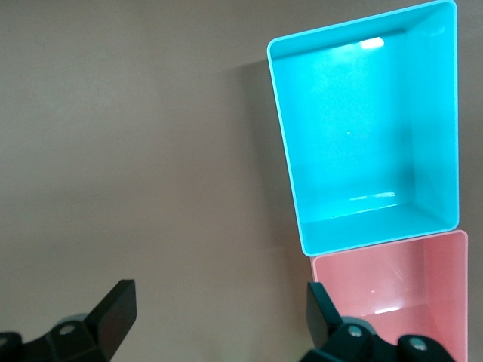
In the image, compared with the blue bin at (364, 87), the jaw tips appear lower.
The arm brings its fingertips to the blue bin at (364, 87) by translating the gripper 218 mm right, 181 mm up and 345 mm forward.
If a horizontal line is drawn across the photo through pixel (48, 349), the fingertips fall above it.
